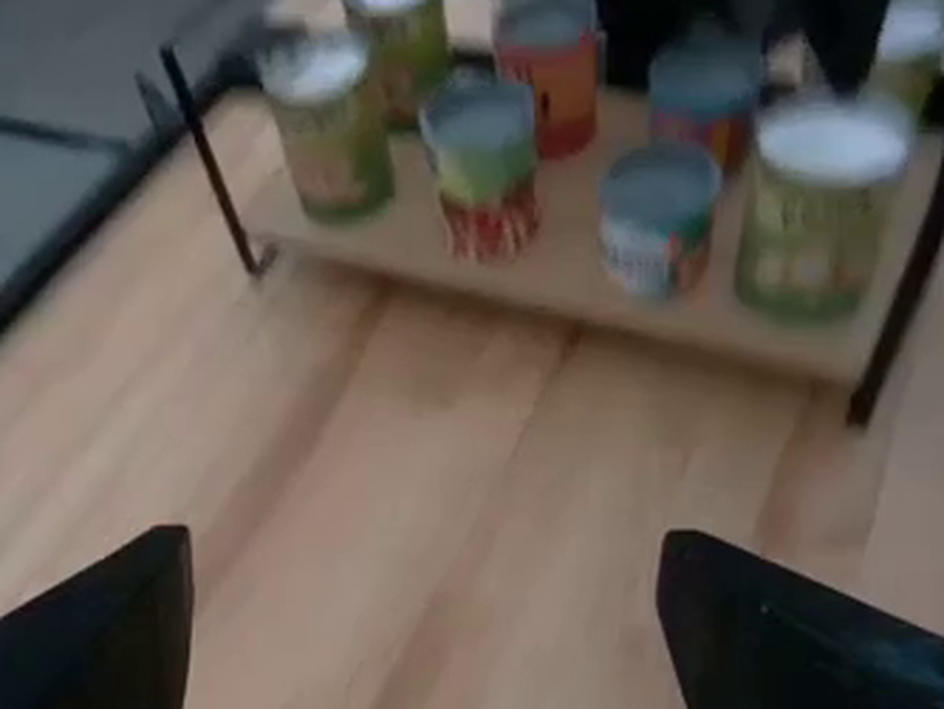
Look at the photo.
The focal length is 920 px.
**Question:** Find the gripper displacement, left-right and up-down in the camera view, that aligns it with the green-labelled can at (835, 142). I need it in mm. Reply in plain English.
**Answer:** To line the gripper up with the green-labelled can at (835, 142), it should move 210 millimeters to the right and 33 millimeters up.

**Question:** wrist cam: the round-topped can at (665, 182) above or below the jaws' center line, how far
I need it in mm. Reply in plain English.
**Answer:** According to the wrist camera, the round-topped can at (665, 182) sits relative to the claw's center line at 9 millimeters up.

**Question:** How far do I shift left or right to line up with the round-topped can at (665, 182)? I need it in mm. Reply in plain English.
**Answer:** The lateral offset of the round-topped can at (665, 182) from the gripper fingertips is 153 millimeters to the right.

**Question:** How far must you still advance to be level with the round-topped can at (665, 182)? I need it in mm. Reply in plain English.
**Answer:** Along the gripper's pointing direction, the round-topped can at (665, 182) lies ahead of the fingertips by 410 millimeters.

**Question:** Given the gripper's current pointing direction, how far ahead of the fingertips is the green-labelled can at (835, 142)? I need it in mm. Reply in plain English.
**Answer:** For the fingertips to be even with the green-labelled can at (835, 142), the arm must advance 346 millimeters.

